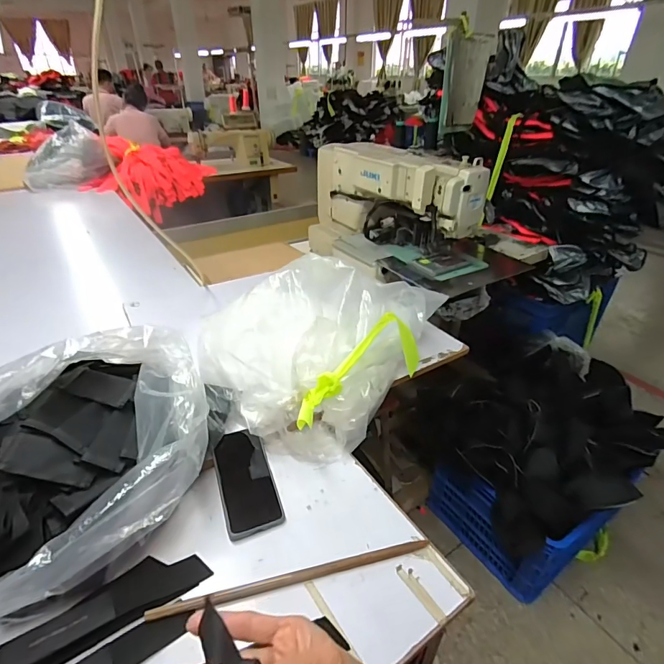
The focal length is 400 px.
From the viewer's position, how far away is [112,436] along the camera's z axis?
533 millimetres

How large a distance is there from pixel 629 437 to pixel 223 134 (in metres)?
2.542

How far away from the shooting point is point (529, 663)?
101.9 centimetres

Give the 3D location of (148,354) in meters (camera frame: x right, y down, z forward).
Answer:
(-0.276, 0.034, 0.600)

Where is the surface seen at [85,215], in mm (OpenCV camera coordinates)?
(-1196, -562, 1932)

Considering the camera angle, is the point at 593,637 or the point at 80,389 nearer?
the point at 80,389

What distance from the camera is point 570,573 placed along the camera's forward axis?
1.192 m

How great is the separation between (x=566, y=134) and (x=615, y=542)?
1.363 m

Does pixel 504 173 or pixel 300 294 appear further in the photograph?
pixel 504 173

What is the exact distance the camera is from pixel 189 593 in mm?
482

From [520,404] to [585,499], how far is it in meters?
0.356

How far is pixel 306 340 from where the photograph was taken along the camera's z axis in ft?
2.018

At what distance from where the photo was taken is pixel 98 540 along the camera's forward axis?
0.452 metres

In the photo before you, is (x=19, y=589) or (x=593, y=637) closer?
(x=19, y=589)

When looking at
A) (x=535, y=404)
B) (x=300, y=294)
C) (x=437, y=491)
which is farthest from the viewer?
(x=437, y=491)

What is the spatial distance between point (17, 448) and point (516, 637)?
1.244 metres

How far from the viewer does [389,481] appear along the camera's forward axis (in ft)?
4.119

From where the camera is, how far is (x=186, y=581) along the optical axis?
1.604ft

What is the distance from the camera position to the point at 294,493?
59.7 centimetres

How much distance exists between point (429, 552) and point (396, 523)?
2.18 inches

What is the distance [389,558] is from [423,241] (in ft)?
2.756

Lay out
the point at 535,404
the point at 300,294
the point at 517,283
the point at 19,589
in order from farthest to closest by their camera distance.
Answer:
the point at 517,283, the point at 535,404, the point at 300,294, the point at 19,589

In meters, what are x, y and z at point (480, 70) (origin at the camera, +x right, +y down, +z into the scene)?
(0.540, -0.950, 1.451)
